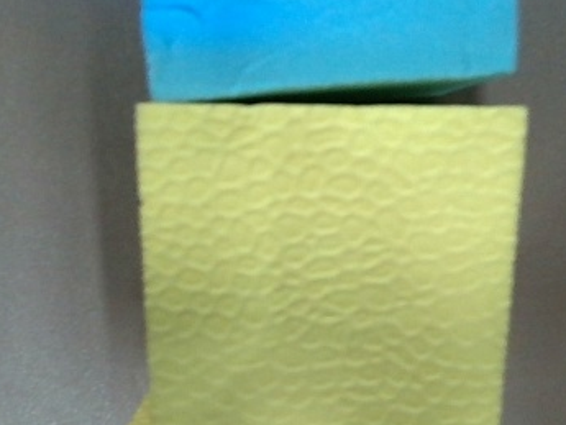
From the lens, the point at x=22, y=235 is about 6.3 in away.
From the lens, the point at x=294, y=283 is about 4.0 in away.
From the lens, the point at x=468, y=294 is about 4.0 in away.
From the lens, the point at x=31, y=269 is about 6.4 in away.
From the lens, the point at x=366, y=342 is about 4.0 in away.
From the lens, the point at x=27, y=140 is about 6.2 in away.
